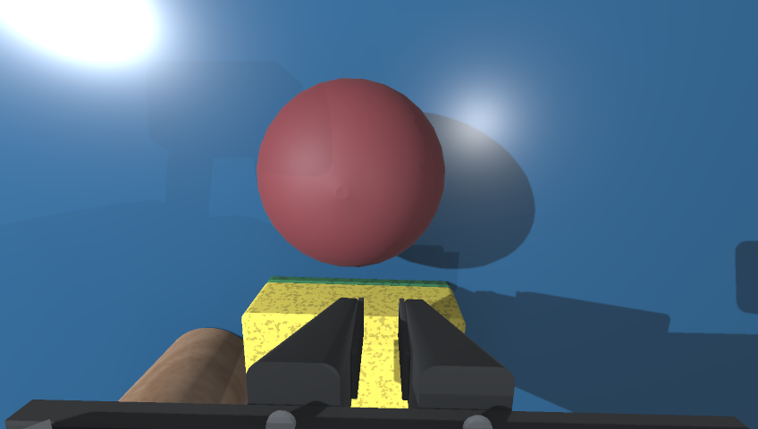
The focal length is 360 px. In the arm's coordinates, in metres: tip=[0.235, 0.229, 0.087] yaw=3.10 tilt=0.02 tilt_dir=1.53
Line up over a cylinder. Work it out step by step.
Cylinder: at (196, 371)
Where the gripper would land: (382, 252)
Gap right in the image ≈ -0.080 m
Gap up in the image ≈ -0.044 m
Image right, in the arm's axes = (cos(yaw), sin(yaw)) = (cos(3.10), sin(3.10)) = (-0.999, 0.042)
Image up, in the arm's axes = (-sin(yaw), cos(yaw)) = (-0.042, -0.999)
Move = gap right × image right + gap up × image up = -0.080 × (-0.999, 0.042) + (-0.044) × (-0.042, -0.999) = (0.082, 0.041) m
Target = tip + move = (0.235, 0.229) + (0.082, 0.041) = (0.317, 0.270) m
Length of the move = √(0.082² + 0.041²) = 0.092 m
Lined up already (within 0.02 m)? 0.092 ≥ 0.02, so no
